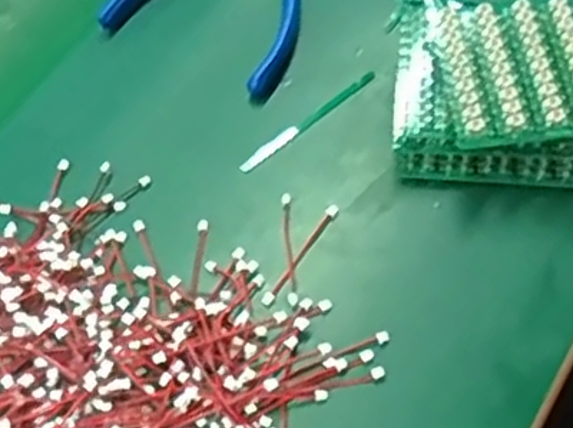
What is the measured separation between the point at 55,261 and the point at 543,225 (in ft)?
0.728

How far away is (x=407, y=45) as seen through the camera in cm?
41.5

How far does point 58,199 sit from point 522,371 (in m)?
0.226

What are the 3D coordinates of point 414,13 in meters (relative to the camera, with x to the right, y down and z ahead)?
(0.064, -0.100, 0.426)

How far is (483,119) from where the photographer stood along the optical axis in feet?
1.226

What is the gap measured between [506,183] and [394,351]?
100mm

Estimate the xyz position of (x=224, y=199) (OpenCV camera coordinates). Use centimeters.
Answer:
(-2.9, -0.6, 40.0)

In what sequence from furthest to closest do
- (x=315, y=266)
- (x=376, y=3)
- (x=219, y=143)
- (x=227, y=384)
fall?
1. (x=376, y=3)
2. (x=219, y=143)
3. (x=315, y=266)
4. (x=227, y=384)

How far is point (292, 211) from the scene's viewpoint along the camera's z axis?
1.289 ft

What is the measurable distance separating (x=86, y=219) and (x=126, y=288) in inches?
1.74

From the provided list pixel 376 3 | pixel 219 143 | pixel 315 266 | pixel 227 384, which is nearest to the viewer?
pixel 227 384

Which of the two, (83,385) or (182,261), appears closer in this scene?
(83,385)

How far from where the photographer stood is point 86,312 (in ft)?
1.201

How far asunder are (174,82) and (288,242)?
11.9cm

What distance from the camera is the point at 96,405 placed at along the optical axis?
13.41 inches

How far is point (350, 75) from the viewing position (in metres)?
0.439

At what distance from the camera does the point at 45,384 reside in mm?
349

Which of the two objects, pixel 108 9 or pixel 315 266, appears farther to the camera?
pixel 108 9

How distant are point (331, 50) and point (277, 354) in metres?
0.175

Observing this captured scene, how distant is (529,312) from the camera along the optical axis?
35.8cm

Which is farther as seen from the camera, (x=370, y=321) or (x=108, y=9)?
(x=108, y=9)

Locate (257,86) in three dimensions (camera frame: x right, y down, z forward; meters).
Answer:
(-0.015, -0.064, 0.432)

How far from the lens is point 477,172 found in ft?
1.294
